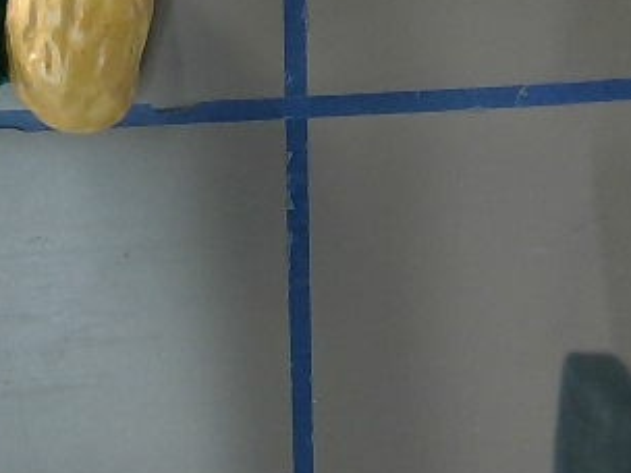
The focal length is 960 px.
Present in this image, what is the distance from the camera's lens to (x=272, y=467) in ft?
1.500

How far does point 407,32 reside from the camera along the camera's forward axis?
1.365 feet

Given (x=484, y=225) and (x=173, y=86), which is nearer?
(x=173, y=86)

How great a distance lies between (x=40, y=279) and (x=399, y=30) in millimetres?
192

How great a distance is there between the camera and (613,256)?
46.0cm

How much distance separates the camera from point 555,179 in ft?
1.468

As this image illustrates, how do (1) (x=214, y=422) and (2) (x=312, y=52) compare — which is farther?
(1) (x=214, y=422)

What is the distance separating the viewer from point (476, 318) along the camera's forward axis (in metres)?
0.456

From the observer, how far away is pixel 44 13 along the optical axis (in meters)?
0.336

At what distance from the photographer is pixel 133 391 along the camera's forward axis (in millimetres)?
438

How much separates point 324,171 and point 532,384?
0.141m

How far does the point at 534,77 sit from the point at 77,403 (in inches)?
9.89

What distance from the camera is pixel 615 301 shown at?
0.465 meters

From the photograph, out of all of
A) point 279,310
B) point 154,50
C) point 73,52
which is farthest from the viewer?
point 279,310

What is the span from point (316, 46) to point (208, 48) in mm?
46

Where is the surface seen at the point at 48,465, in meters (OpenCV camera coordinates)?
(-0.122, 0.106, 0.440)

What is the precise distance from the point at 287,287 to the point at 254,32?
0.115 meters

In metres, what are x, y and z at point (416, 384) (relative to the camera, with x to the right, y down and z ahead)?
(0.045, 0.068, 0.459)

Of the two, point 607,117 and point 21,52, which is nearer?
point 21,52

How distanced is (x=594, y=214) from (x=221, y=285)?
0.172 metres

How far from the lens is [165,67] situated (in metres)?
0.402

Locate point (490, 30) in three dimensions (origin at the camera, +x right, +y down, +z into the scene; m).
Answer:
(0.076, -0.090, 0.424)

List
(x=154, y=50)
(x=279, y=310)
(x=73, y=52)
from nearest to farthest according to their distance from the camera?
(x=73, y=52), (x=154, y=50), (x=279, y=310)
